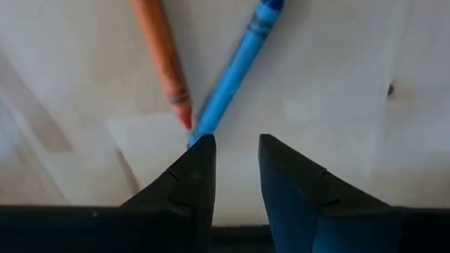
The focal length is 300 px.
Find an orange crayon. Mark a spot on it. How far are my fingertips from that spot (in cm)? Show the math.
Where the fingertips would meet: pixel (240, 150), depth ~ 11.0 cm
Orange crayon: pixel (151, 19), depth ~ 10.9 cm
Ahead = object depth - fingertip depth = 10.9 - 11.0 = -0.1 cm
Right of the fingertips ~ -3.3 cm
Down from the fingertips ~ -4.9 cm
Distance = sqrt(ahead**2 + right**2 + down**2) = sqrt((-0.1)**2 + (-3.3)**2 + (-4.9)**2) = 5.9 cm
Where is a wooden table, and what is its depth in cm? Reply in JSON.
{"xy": [375, 41], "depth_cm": 11.4}
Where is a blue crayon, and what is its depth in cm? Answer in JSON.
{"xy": [238, 69], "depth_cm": 12.0}
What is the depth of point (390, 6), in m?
0.10
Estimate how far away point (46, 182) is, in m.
0.19
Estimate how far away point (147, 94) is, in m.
0.14
